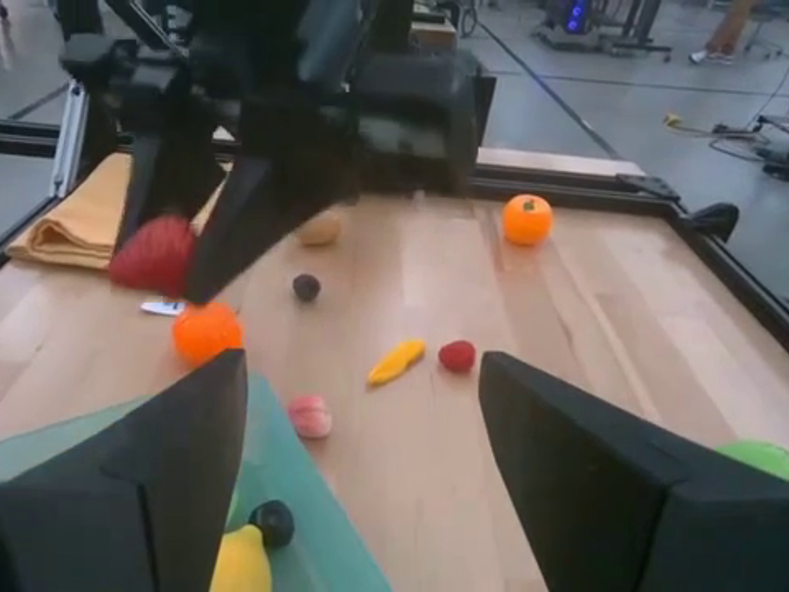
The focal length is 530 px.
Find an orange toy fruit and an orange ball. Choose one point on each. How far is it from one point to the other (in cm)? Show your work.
Orange toy fruit: pixel (526, 211), depth ~ 56.0 cm
Orange ball: pixel (206, 329), depth ~ 38.9 cm
Difference across the image ~ 32.3 cm
Depth difference = 56.0 - 38.9 = 17.1 cm
Straight-line distance = sqrt(difference across the image**2 + depth difference**2) = sqrt(32.3**2 + 17.1**2) = 36.5 cm
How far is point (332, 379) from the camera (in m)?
0.40
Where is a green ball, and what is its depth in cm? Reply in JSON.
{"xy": [786, 461], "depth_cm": 30.7}
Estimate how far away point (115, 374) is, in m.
0.39
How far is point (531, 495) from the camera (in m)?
0.09
